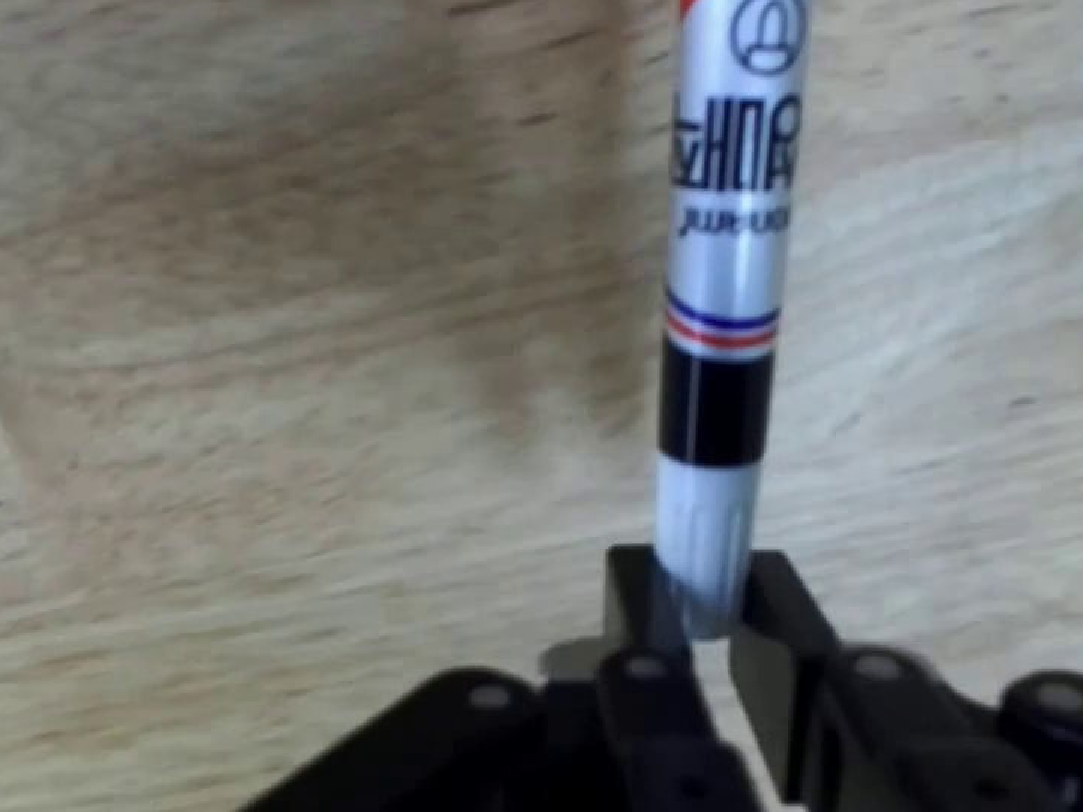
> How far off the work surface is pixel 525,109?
Approximately 0 mm.
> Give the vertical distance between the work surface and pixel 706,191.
Approximately 55 mm.
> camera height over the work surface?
Approximately 190 mm.
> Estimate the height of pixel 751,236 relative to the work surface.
Approximately 56 mm.
